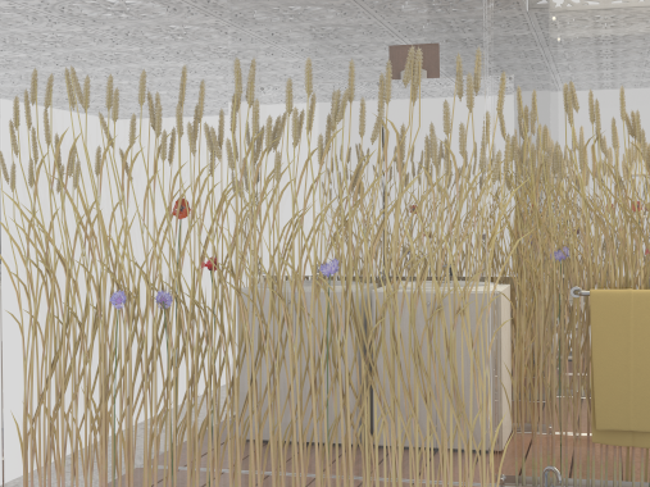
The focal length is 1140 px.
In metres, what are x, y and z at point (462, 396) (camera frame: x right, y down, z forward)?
(0.44, 0.50, 3.72)

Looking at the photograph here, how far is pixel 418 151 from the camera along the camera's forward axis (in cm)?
373

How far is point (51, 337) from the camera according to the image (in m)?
4.07

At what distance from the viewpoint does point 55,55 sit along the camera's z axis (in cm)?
403

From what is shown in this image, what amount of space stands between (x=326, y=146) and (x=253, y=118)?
28 cm

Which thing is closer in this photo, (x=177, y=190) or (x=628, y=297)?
(x=177, y=190)

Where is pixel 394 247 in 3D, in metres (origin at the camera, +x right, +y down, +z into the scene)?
(0.23, 0.01, 3.76)

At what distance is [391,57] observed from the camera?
3741 millimetres

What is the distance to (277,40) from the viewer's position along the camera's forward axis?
3.83 m

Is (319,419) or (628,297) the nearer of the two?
(319,419)

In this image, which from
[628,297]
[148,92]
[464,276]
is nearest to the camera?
[464,276]

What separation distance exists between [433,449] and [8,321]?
1.60 metres

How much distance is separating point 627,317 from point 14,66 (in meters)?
2.62

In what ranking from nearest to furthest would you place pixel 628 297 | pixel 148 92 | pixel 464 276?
1. pixel 464 276
2. pixel 148 92
3. pixel 628 297

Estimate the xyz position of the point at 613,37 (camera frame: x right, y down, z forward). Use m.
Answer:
(1.20, -0.86, 4.78)

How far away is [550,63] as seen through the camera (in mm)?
4840

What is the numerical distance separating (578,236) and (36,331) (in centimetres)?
227

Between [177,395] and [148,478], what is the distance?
0.32m

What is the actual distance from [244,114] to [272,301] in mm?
645

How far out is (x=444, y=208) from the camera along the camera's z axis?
3.71 meters

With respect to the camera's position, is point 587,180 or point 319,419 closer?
point 319,419

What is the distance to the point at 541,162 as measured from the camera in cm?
486

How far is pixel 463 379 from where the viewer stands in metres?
3.72
